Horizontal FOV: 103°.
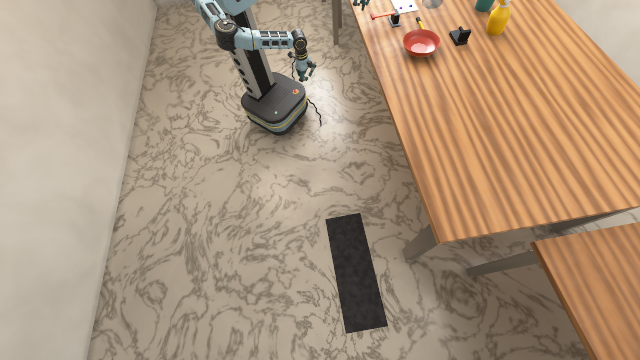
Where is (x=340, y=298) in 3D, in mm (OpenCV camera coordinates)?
(126, 726, 1562)

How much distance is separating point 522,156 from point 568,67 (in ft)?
1.982

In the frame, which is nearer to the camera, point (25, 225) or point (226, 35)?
point (226, 35)

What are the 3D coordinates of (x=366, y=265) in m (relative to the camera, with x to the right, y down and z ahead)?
(0.297, 0.547, 1.630)

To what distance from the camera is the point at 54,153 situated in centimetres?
159.2

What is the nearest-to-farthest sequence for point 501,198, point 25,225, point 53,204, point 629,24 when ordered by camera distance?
point 501,198 → point 25,225 → point 53,204 → point 629,24

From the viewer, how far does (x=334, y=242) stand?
5.616 feet

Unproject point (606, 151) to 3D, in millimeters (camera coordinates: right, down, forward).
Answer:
(1165, -116, 1037)

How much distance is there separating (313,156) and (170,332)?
1.492m

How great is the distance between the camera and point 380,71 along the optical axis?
134.3 cm

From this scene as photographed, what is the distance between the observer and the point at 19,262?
131.5cm

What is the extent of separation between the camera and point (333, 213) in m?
1.803

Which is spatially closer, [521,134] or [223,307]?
[521,134]

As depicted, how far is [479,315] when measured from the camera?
146.0cm

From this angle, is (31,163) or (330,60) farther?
(330,60)

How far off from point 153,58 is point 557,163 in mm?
3462

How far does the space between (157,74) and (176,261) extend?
77.80 inches

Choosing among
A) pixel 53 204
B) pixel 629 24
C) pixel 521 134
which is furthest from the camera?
pixel 629 24

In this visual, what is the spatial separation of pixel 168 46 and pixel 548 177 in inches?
136.01

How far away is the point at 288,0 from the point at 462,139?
2830 mm

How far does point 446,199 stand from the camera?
101.3cm

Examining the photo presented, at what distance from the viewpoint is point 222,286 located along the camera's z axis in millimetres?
1660

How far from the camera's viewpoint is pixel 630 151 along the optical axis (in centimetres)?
102.7
